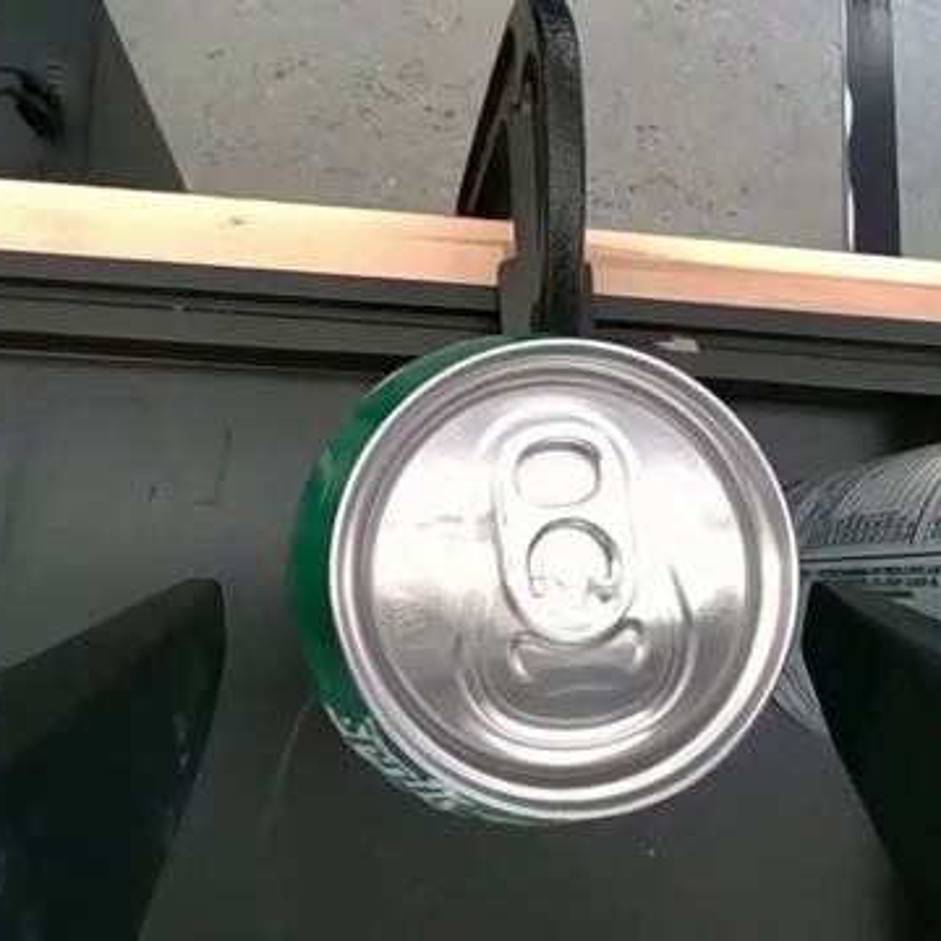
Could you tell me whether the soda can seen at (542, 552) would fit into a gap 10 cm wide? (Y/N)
Y
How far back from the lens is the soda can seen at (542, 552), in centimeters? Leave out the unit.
9.9
